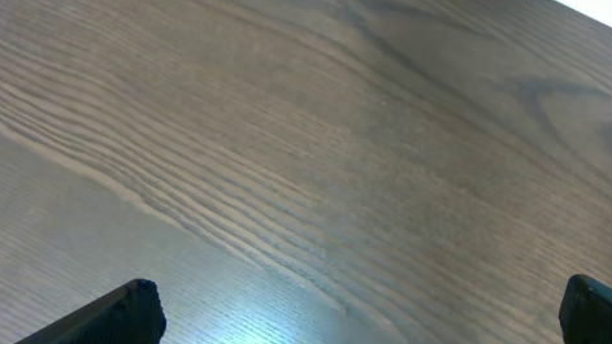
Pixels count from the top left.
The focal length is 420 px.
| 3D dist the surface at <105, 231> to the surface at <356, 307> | 23.2 cm. |
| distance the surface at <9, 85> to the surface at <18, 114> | 3.1 cm. |
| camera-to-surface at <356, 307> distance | 37.2 cm. |
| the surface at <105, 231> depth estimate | 39.8 cm. |
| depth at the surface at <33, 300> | 39.6 cm. |
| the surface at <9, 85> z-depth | 42.1 cm. |
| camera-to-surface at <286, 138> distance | 39.4 cm. |
